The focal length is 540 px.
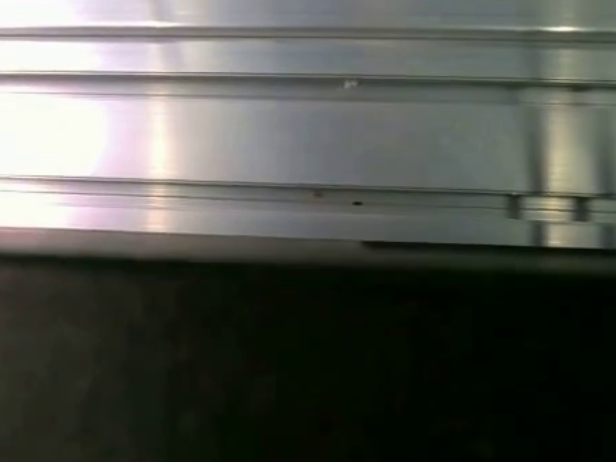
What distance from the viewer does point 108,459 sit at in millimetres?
174

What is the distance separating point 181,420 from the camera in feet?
0.571

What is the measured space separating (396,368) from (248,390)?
0.155ft

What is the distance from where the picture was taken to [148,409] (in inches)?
6.87

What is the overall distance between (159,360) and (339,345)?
5.7 cm

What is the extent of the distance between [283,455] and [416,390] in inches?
1.83

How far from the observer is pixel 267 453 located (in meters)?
0.172

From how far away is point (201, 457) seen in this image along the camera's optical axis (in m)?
0.173

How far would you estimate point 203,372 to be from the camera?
6.85 inches

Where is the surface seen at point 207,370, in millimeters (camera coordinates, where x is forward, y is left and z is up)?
(174, 32, -44)

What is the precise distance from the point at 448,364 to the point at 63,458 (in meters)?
0.125

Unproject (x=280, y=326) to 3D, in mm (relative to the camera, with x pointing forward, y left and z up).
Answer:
(172, 8, -30)

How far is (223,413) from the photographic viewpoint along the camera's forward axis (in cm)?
17.4

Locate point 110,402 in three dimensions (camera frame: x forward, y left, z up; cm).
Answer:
(17.5, 6.3, -5.5)

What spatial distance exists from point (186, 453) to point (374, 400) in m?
0.062

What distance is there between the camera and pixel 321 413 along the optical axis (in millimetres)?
171

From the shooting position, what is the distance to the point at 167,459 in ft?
0.569

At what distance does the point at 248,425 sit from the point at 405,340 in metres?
0.057
